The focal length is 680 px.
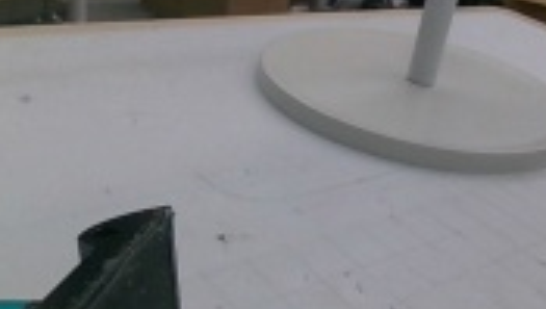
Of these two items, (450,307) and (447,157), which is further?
(447,157)

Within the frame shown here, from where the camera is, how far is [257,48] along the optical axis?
498 mm

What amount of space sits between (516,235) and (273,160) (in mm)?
124

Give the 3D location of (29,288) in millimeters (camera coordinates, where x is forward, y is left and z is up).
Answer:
(235, 82, -46)

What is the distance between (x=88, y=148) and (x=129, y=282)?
257 mm

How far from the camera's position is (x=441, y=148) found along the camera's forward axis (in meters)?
0.353

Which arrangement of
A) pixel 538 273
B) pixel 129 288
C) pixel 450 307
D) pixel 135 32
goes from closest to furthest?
pixel 129 288, pixel 450 307, pixel 538 273, pixel 135 32

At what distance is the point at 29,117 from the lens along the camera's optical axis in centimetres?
35.1

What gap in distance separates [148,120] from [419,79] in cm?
17.7

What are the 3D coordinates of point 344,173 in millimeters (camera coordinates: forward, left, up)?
(339, -37, -10)

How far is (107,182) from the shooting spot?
30.3 cm

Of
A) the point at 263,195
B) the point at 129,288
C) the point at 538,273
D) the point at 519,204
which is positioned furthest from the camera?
the point at 519,204

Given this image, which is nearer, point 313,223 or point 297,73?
point 313,223

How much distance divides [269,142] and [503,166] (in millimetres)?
128

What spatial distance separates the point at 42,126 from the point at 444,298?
210 mm

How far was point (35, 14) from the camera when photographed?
87.34 inches

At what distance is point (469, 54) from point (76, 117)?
0.299m

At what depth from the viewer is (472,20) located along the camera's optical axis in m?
0.661

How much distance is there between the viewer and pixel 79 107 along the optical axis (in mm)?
368

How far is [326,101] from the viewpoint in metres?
0.388

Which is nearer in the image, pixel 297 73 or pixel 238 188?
pixel 238 188

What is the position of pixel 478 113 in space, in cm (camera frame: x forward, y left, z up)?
(40.6, -12.6, 2.5)

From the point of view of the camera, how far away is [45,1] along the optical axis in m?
2.238
